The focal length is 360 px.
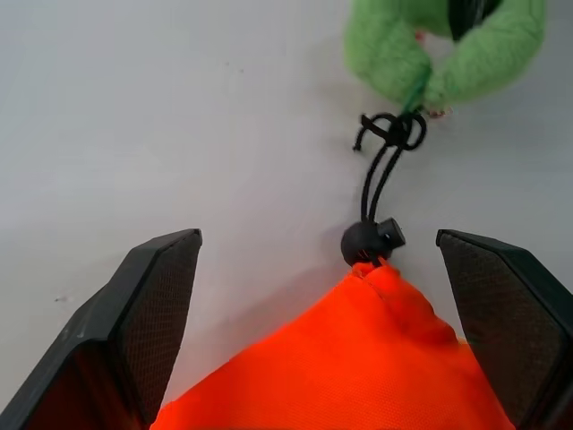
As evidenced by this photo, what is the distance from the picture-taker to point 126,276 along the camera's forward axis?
6.9 centimetres

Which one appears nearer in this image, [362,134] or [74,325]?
[74,325]

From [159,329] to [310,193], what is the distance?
71 millimetres

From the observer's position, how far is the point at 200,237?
0.338 ft

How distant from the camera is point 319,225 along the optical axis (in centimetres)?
12.2

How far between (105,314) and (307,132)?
0.099 meters

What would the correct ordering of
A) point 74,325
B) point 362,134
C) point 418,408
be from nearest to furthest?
point 74,325 < point 418,408 < point 362,134

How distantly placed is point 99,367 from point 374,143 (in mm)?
115

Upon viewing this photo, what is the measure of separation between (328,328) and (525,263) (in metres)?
0.053

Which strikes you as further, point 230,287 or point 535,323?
point 230,287

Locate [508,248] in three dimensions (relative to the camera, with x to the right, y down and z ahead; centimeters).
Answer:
(4.9, 0.7, 7.7)

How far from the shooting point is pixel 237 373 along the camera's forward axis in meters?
0.097

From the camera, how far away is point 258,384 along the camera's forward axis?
95mm

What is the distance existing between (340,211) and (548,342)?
0.073 metres

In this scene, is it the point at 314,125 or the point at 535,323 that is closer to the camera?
the point at 535,323

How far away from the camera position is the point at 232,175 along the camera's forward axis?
0.415ft

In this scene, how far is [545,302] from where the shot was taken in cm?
6.3

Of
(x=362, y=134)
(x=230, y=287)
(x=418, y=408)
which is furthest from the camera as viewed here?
(x=362, y=134)

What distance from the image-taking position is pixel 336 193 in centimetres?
12.7

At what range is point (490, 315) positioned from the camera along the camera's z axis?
7.8 centimetres

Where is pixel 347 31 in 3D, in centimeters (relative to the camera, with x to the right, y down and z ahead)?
(2.2, -6.7, 12.7)

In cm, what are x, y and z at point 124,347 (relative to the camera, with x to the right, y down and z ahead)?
(-2.8, 2.2, 6.0)

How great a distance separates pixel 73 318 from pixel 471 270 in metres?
0.087
